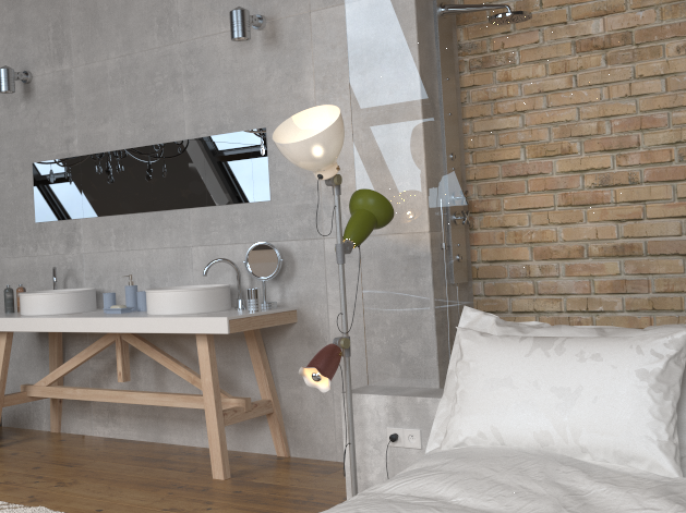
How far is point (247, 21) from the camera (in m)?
4.862
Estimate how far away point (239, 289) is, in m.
4.926
